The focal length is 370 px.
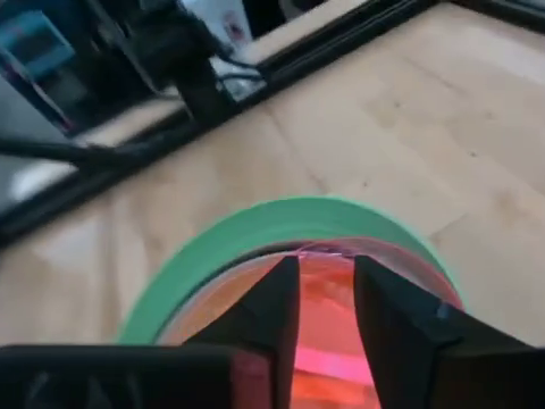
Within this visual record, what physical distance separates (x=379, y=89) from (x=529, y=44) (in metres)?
0.161

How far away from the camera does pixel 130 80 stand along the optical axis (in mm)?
2531

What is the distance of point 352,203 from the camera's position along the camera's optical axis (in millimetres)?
274

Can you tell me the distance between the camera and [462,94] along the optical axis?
0.371m

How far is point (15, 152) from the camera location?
1.451 feet

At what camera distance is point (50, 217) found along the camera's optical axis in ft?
1.670

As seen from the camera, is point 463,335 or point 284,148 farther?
point 284,148

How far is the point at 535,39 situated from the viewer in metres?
0.381

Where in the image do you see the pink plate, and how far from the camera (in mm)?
[321, 342], 225 mm

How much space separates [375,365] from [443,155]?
0.966 feet

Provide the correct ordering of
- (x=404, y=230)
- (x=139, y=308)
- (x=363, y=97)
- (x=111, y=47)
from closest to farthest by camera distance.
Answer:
1. (x=404, y=230)
2. (x=139, y=308)
3. (x=363, y=97)
4. (x=111, y=47)

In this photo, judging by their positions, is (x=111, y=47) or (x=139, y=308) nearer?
(x=139, y=308)

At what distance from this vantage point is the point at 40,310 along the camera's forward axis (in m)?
0.408

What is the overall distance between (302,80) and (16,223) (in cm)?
43.7

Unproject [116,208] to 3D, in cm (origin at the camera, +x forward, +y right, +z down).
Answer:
(47.2, -19.7, 0.5)

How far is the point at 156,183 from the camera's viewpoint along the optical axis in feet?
1.553

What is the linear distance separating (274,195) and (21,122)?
126.66 inches

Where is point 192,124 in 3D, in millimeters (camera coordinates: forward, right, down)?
(497, -106, -107)
